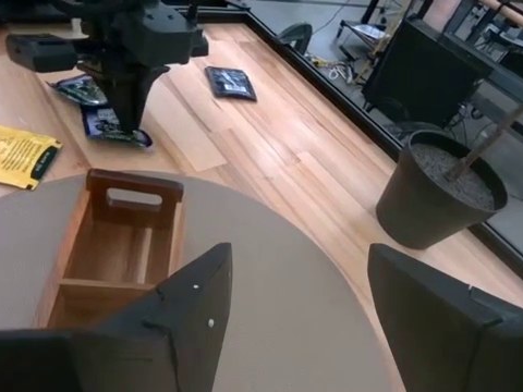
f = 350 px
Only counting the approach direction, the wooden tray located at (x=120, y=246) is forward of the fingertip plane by 156 mm.
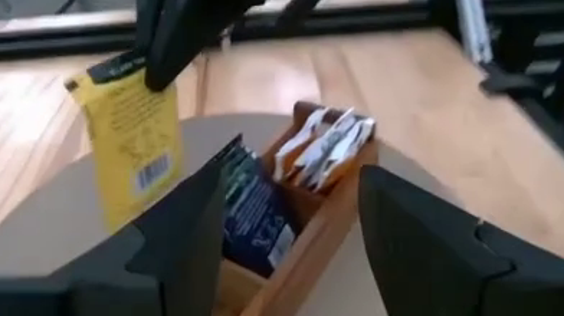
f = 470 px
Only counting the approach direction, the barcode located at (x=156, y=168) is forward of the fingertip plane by 116 mm.
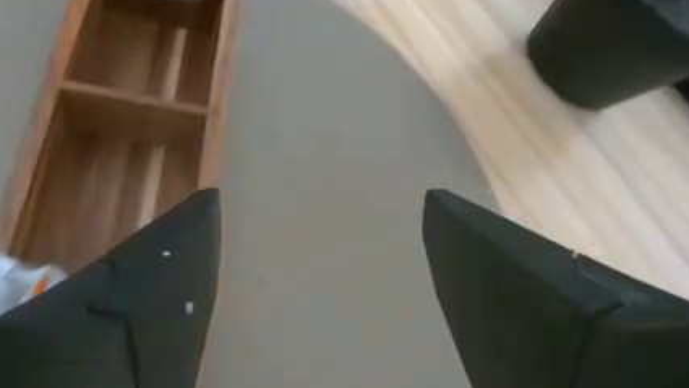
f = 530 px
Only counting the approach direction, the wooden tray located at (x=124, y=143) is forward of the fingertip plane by 141 mm.
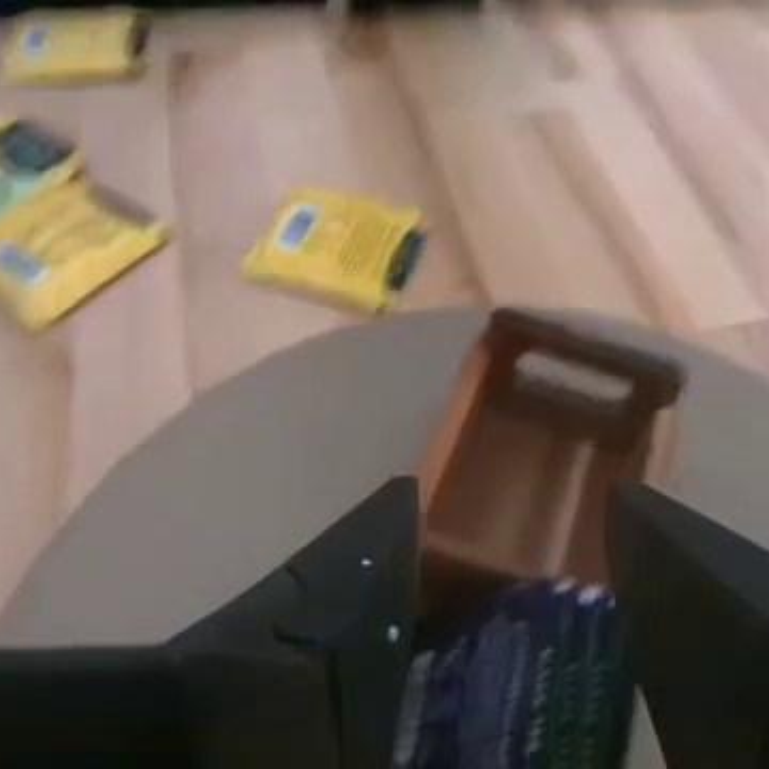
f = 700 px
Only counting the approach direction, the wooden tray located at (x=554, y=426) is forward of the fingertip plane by 154 mm.
